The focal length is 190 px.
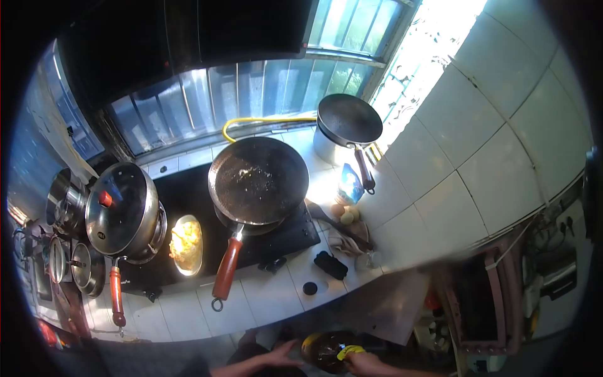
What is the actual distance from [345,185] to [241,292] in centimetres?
46.3

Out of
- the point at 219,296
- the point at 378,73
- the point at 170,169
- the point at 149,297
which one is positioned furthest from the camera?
the point at 378,73

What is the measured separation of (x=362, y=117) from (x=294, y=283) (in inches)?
24.73

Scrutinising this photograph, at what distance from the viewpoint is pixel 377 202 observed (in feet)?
1.82

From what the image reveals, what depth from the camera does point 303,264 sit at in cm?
57.0

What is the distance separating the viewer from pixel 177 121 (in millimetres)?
590

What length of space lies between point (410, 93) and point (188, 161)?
0.91 metres

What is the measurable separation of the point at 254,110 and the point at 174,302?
0.76 meters

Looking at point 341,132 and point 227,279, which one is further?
point 341,132

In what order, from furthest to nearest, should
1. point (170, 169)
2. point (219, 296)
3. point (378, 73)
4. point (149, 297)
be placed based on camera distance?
point (378, 73), point (170, 169), point (149, 297), point (219, 296)

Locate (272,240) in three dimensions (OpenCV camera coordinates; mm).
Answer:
(-98, 140, 572)

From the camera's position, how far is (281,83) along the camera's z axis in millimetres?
666

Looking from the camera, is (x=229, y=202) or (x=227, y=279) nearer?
(x=227, y=279)

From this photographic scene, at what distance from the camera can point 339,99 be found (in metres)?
0.68

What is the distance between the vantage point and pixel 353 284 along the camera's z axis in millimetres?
567

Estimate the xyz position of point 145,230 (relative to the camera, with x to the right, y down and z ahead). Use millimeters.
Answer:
(-398, 90, 357)

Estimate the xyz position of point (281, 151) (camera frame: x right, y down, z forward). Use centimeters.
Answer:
(-7.3, -13.4, 60.6)

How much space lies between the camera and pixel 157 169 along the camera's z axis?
615 mm

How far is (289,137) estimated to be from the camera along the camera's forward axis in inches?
31.07

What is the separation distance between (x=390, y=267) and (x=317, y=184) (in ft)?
1.31

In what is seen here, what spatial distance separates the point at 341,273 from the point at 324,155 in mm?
462

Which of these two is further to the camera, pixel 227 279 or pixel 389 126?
pixel 389 126

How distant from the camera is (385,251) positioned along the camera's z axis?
1.851ft
